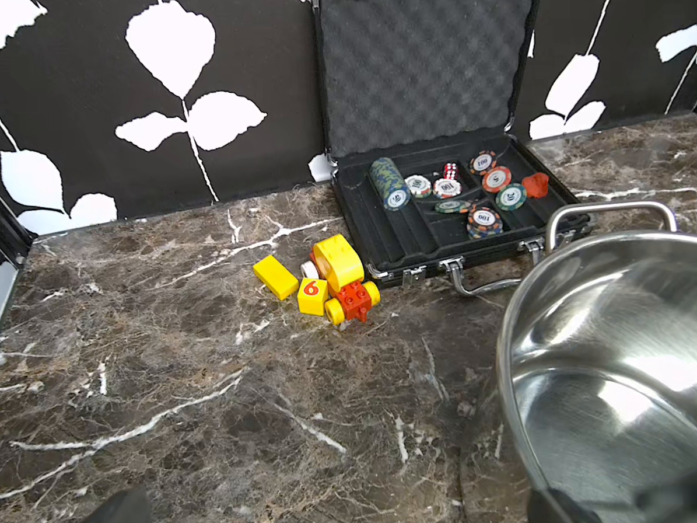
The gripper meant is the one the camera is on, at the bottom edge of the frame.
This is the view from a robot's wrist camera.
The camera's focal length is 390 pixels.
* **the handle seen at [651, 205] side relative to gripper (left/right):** right
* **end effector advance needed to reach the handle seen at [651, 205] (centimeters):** 23.1
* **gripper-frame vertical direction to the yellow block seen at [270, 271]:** down
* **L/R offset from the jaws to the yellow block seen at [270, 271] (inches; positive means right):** -3.2
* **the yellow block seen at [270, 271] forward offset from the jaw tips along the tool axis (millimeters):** 380
